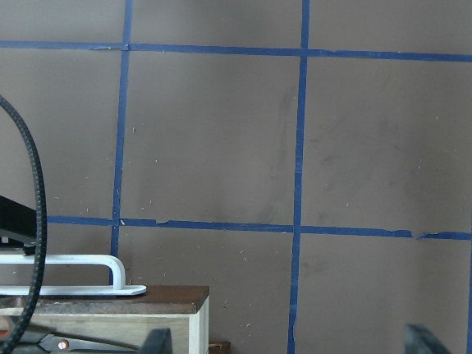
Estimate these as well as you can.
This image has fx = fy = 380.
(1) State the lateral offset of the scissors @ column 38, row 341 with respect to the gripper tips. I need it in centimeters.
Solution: From here, 22.4 cm left.
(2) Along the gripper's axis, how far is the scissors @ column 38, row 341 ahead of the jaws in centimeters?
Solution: Looks like 19.5 cm.
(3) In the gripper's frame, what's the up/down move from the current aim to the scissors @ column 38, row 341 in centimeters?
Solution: 10.1 cm down in the wrist view.
